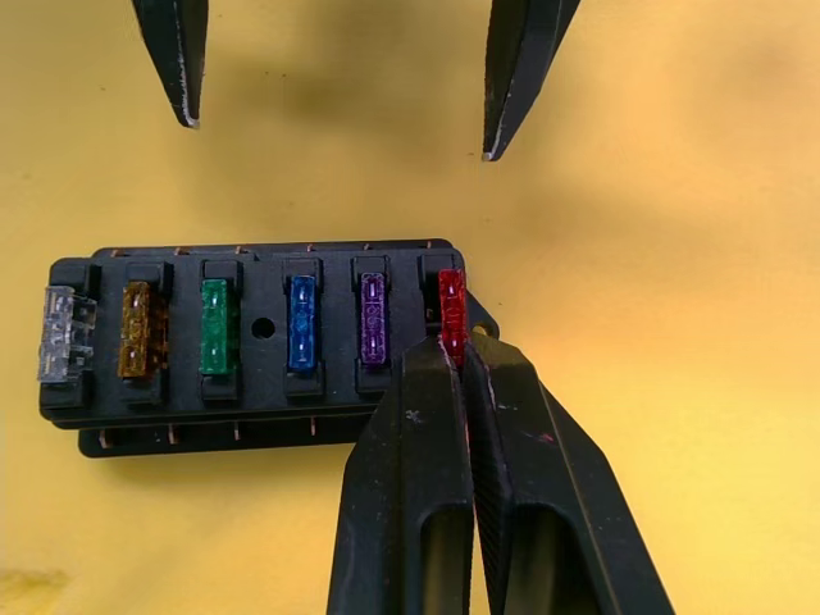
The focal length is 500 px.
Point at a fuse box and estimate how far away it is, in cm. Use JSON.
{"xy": [260, 345], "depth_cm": 11.0}
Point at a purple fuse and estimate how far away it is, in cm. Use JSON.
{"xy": [374, 295], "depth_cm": 11.1}
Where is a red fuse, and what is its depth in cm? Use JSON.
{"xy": [451, 278], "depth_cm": 11.3}
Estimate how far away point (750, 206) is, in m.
0.16
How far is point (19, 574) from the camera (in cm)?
12.1
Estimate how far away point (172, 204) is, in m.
0.14
